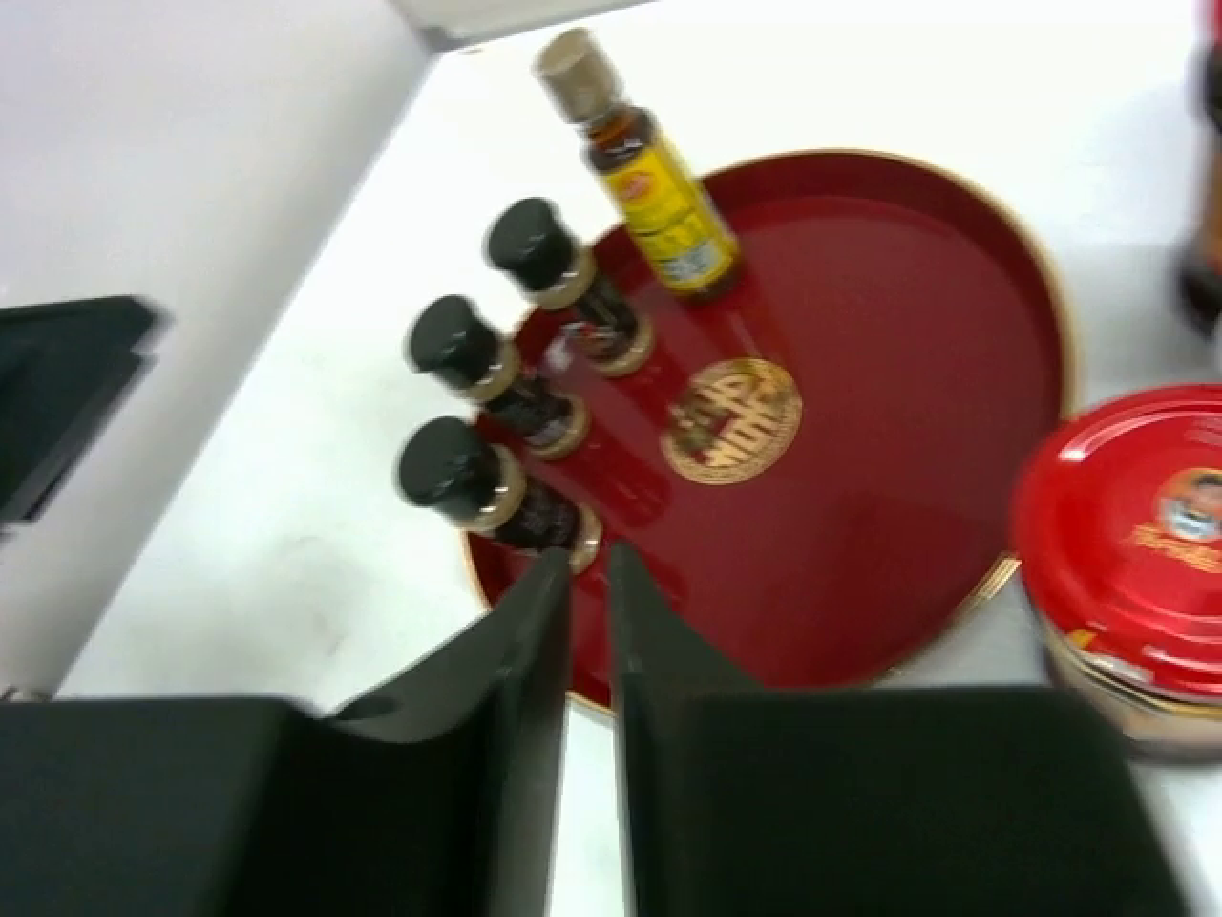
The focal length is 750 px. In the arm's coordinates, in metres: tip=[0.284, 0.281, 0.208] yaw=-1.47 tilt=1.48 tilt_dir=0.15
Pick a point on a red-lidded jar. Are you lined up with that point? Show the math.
Red-lidded jar: at (1117, 501)
Where the gripper would land, going straight down: (849, 749)
Gap right in the picture ≈ 0.095 m
Gap up in the picture ≈ 0.009 m
Picture right, in the arm's axes = (cos(yaw), sin(yaw)) = (cos(-1.47), sin(-1.47)) = (0.101, -0.995)
Picture up, in the arm's axes = (-sin(yaw), cos(yaw)) = (0.995, 0.101)
Move = gap right × picture right + gap up × picture up = 0.095 × (0.101, -0.995) + 0.009 × (0.995, 0.101) = (0.019, -0.094) m
New position = tip + move = (0.284, 0.281) + (0.019, -0.094) = (0.303, 0.187) m
Distance to move = √(0.019² + (-0.094)²) = 0.096 m
Lined up (within 0.02 m)? 0.096 ≥ 0.02, so no
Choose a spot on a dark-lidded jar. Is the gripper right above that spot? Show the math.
Dark-lidded jar: at (461, 476)
Where the gripper would land, going straight down: (849, 749)
Gap right in the picture ≈ -0.109 m
Gap up in the picture ≈ 0.098 m
Picture right, in the arm's axes = (cos(yaw), sin(yaw)) = (cos(-1.47), sin(-1.47)) = (0.101, -0.995)
Picture up, in the arm's axes = (-sin(yaw), cos(yaw)) = (0.995, 0.101)
Move = gap right × picture right + gap up × picture up = -0.109 × (0.101, -0.995) + 0.098 × (0.995, 0.101) = (0.087, 0.118) m
New position = tip + move = (0.284, 0.281) + (0.087, 0.118) = (0.371, 0.399) m
Distance to move = √(0.087² + 0.118²) = 0.147 m
Lined up (within 0.02 m)? 0.147 ≥ 0.02, so no
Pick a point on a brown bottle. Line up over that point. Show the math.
Brown bottle: at (690, 247)
Where the gripper would land, going straight down: (849, 749)
Gap right in the picture ≈ -0.020 m
Gap up in the picture ≈ 0.234 m
Picture right, in the arm's axes = (cos(yaw), sin(yaw)) = (cos(-1.47), sin(-1.47)) = (0.101, -0.995)
Picture up, in the arm's axes = (-sin(yaw), cos(yaw)) = (0.995, 0.101)
Move = gap right × picture right + gap up × picture up = -0.020 × (0.101, -0.995) + 0.234 × (0.995, 0.101) = (0.231, 0.044) m
New position = tip + move = (0.284, 0.281) + (0.231, 0.044) = (0.515, 0.325) m
Distance to move = √(0.231² + 0.044²) = 0.235 m
Already lined up (within 0.02 m)? 0.235 ≥ 0.02, so no
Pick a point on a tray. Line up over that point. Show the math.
Tray: at (881, 367)
Where the gripper would land, going straight down: (849, 749)
Gap right in the picture ≈ 0.047 m
Gap up in the picture ≈ 0.161 m
Picture right, in the arm's axes = (cos(yaw), sin(yaw)) = (cos(-1.47), sin(-1.47)) = (0.101, -0.995)
Picture up, in the arm's axes = (-sin(yaw), cos(yaw)) = (0.995, 0.101)
Move = gap right × picture right + gap up × picture up = 0.047 × (0.101, -0.995) + 0.161 × (0.995, 0.101) = (0.165, -0.031) m
New position = tip + move = (0.284, 0.281) + (0.165, -0.031) = (0.449, 0.250) m
Distance to move = √(0.165² + (-0.031)²) = 0.168 m
Already lined up (within 0.02 m)? 0.168 ≥ 0.02, so no
